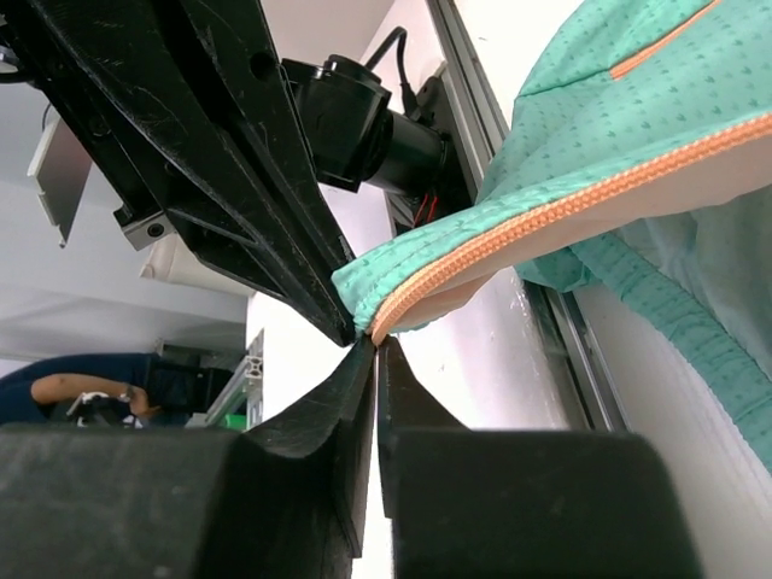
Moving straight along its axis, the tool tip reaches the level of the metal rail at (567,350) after 7 centimetres.
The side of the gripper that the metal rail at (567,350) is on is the right.
